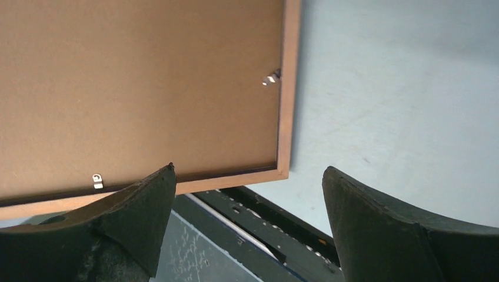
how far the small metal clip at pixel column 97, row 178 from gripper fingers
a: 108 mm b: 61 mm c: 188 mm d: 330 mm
c
